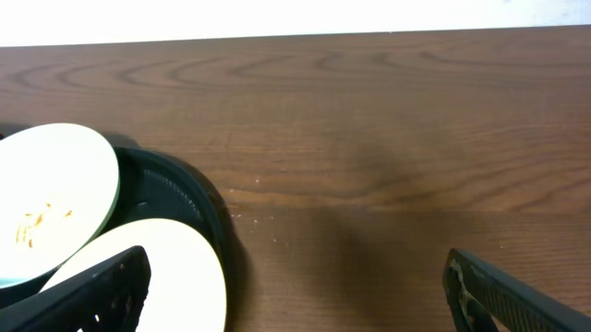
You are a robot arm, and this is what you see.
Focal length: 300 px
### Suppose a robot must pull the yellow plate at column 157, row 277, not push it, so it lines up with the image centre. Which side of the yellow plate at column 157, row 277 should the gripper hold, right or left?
right

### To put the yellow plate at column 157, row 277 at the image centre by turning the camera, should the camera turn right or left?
left

